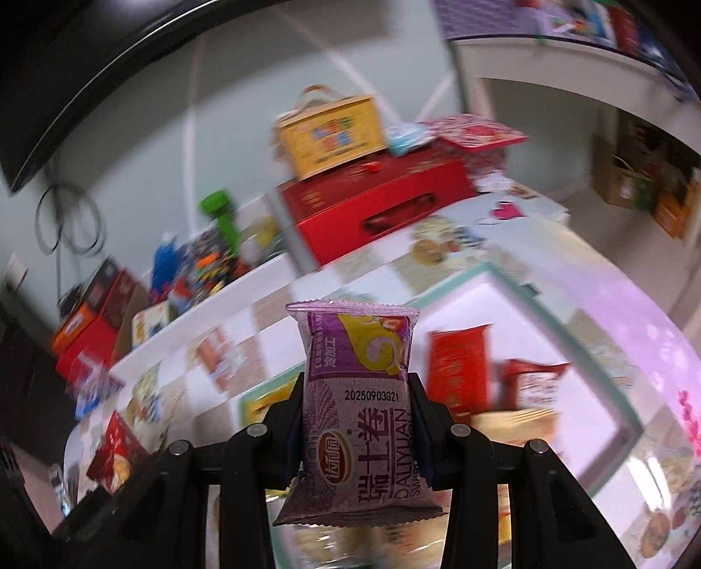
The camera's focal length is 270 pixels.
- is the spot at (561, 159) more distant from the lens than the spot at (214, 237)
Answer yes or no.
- Yes.
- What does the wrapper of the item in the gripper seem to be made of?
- It seems to be made of thin, flexible plastic film.
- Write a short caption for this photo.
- A robotic gripper holds a packaged snack above a busy tabletop.
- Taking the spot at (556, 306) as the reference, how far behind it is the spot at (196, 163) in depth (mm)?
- 247mm.
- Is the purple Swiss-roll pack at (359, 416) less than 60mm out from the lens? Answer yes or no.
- No.
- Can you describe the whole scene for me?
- A black gripper holds up a wrapped snack in front of a cluttered table with a checked, patterned covering. Behind it is a shallow tray holding several other packets, with boxes and assorted items along the wall. A dark screen hangs at the upper left, and shelves can be seen at the right.
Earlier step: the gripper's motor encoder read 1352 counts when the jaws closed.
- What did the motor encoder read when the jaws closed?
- It read 1352 counts.
